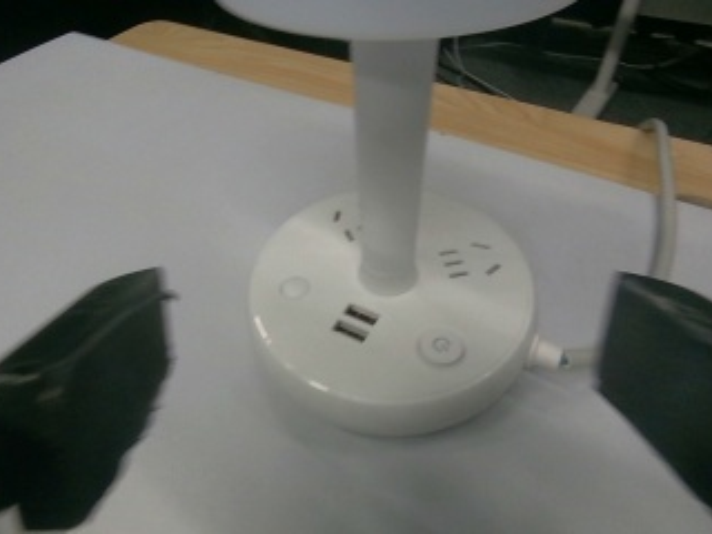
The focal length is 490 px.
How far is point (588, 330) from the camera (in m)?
0.209
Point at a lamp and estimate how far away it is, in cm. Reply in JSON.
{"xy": [390, 292], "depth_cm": 18.9}
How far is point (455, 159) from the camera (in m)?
0.297
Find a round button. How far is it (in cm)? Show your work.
Position in the image: (439, 341)
Endpoints: (419, 347), (466, 347)
Apparent span = 466 - 419 = 47 px
Physical span: about 1.7 cm
Depth = focal length * physical span / apparent span = 490 * 1.7 / 47 = 17.7 cm
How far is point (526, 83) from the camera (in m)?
1.684
